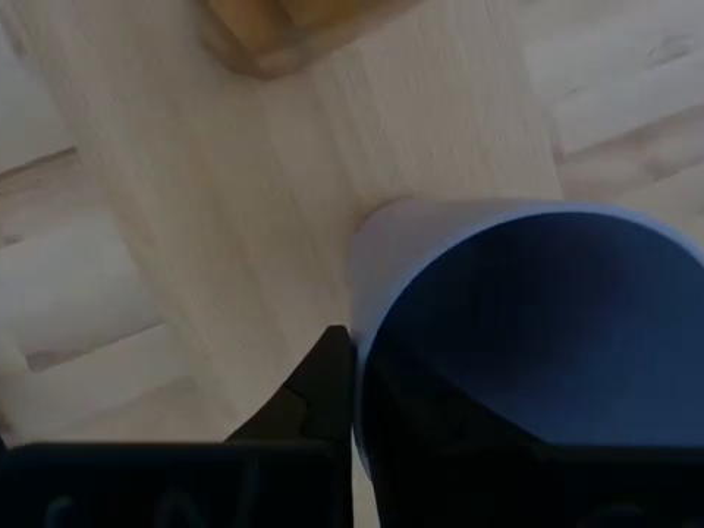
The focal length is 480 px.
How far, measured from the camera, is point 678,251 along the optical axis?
3.98 inches

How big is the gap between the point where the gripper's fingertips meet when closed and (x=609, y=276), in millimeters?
71

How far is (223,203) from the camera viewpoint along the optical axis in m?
0.200

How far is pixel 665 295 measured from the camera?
113 millimetres

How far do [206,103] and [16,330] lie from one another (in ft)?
0.825

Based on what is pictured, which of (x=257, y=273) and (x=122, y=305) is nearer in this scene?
(x=257, y=273)

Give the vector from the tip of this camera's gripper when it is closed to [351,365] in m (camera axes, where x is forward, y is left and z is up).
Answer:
(-0.026, 0.001, 0.002)

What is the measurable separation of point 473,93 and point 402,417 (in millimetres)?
191

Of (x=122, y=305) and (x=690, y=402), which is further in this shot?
(x=122, y=305)

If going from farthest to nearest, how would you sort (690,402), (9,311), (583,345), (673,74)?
(673,74)
(9,311)
(583,345)
(690,402)

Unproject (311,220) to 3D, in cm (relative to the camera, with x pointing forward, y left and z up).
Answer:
(21.2, 1.8, 1.9)

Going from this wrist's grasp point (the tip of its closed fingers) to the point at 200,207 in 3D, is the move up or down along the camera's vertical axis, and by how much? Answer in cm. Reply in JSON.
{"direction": "up", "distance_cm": 4.4}

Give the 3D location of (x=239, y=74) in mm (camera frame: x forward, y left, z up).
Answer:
(192, 46, 78)

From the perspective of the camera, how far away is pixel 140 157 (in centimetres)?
18.8

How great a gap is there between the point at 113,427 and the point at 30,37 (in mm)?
291

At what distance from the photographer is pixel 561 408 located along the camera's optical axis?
0.136m

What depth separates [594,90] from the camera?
40.2cm

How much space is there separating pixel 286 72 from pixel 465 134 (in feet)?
0.284

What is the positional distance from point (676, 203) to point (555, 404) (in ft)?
1.294

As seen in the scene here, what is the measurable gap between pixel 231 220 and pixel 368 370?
0.444ft

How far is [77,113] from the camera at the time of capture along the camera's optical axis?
0.179 metres

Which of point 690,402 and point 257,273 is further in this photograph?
point 257,273

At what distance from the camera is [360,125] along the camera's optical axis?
0.210 m

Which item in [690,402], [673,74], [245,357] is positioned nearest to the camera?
[690,402]

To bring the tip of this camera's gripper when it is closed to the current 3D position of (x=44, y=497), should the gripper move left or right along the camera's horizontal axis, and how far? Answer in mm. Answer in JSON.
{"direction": "left", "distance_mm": 24}

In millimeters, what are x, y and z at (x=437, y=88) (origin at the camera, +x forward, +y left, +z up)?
(217, -38, 79)

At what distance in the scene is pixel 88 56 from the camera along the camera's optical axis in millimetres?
176
